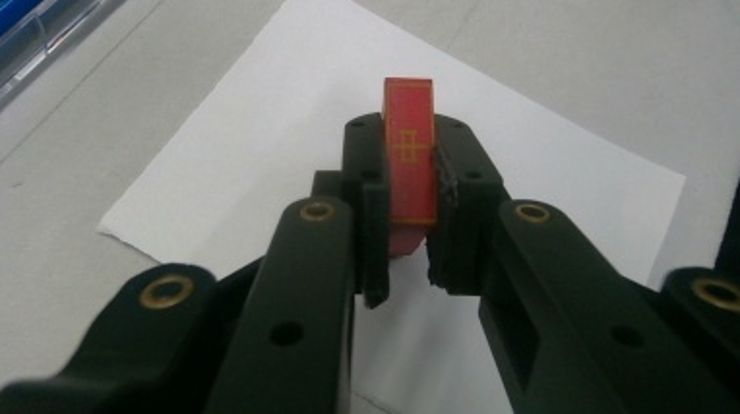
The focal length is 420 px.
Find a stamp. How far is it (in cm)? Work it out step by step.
Location: (411, 157)
Edges: (407, 79), (414, 249)
Apparent size = √((414 - 407)² + (249 - 79)²) = 170 px
True size ≈ 4.3 cm
Distance from the camera = focal length × true size / apparent size = 420 × 4.3 / 170 = 10.6 cm
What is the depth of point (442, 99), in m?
0.14
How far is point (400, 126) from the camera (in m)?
0.10
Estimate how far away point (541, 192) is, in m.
0.13
